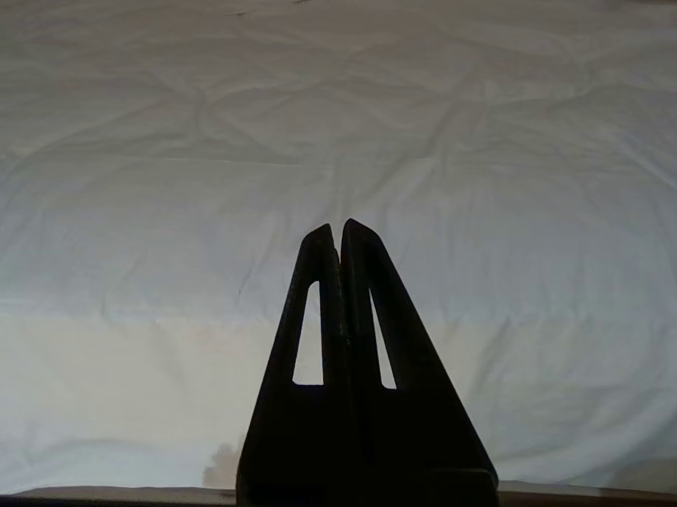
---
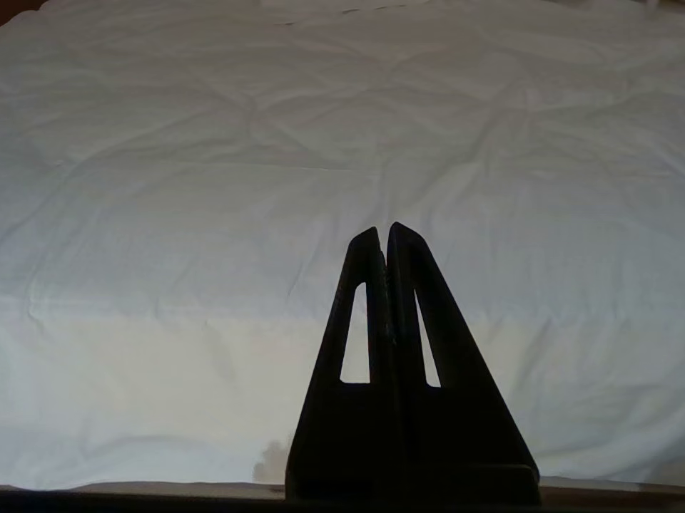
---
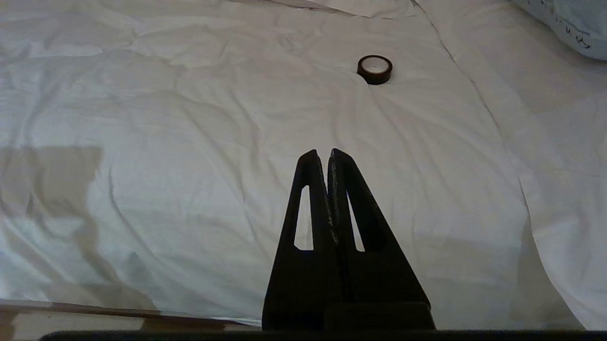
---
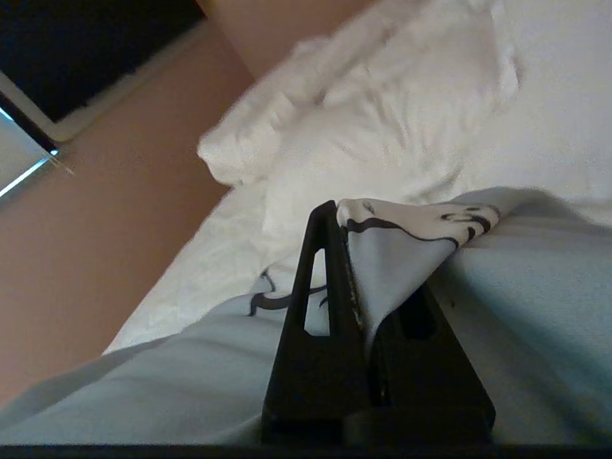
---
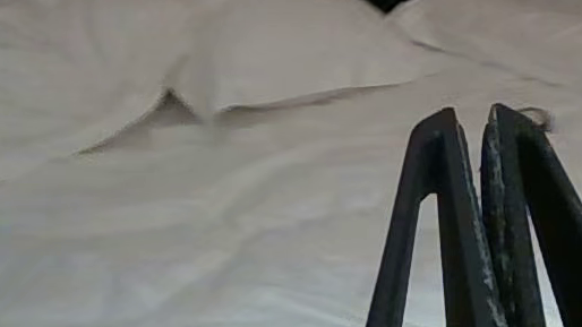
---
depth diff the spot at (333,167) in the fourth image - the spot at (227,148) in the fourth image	-442 millimetres
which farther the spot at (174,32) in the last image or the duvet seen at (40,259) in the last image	the spot at (174,32) in the last image
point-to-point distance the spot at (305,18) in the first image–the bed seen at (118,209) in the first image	469 millimetres
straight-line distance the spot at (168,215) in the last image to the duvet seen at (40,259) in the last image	142 millimetres
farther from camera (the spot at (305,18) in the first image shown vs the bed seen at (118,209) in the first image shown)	the spot at (305,18) in the first image shown
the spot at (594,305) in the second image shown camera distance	337 millimetres
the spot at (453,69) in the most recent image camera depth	1246 millimetres
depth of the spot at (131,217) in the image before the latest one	2085 millimetres
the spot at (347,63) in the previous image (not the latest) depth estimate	1359 millimetres
